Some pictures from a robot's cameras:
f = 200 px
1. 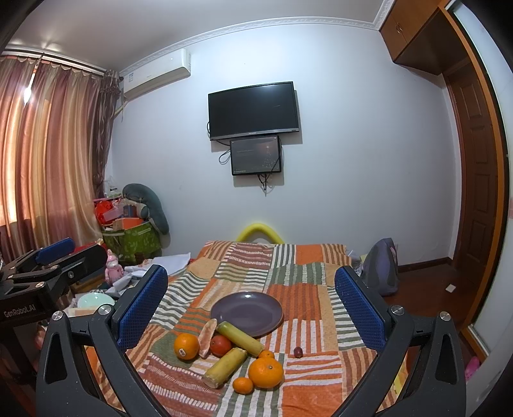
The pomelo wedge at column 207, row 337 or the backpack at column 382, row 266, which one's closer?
the pomelo wedge
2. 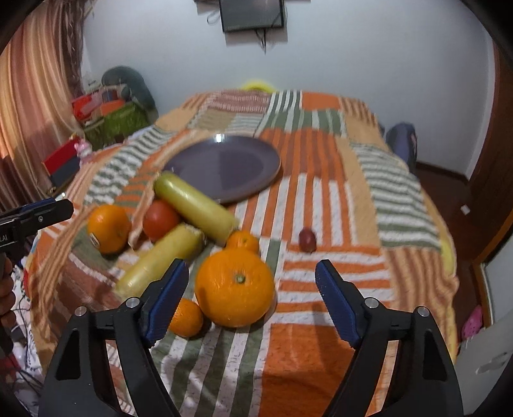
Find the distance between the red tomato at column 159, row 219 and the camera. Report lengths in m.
0.2 m
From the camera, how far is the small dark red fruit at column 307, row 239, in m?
0.2 m
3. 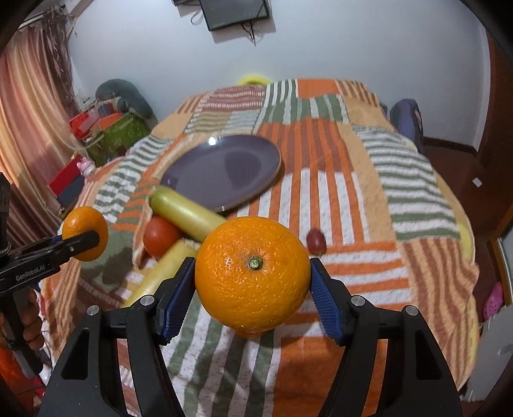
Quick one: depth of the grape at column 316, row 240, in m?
0.2 m
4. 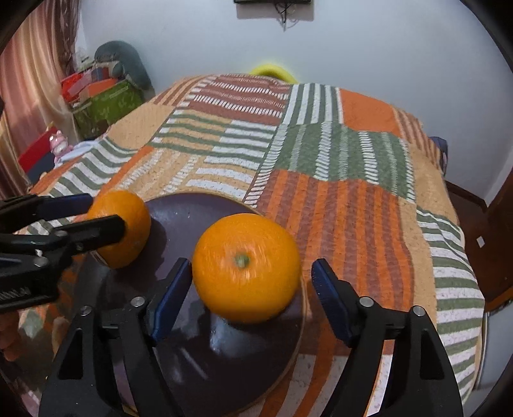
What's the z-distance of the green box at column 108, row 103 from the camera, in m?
0.9 m
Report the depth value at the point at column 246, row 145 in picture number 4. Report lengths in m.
0.3 m
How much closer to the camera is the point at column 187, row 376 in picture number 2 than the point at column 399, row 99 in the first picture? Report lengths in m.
1.1 m
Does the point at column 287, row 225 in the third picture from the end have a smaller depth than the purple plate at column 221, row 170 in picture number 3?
yep
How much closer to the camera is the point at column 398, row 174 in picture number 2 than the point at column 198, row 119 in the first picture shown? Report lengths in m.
1.3 m
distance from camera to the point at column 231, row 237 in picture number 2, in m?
0.2 m
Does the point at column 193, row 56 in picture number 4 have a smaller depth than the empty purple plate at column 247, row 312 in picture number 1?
nope
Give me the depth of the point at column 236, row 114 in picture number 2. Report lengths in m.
0.5 m
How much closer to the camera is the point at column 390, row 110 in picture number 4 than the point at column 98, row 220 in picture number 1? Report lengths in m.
1.2 m
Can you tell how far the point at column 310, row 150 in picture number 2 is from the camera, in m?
0.3 m
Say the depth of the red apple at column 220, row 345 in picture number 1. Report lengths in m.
0.3 m
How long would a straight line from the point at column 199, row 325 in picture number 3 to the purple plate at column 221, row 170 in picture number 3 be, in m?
0.2 m
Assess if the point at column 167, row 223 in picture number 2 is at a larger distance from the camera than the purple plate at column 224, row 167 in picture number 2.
nope
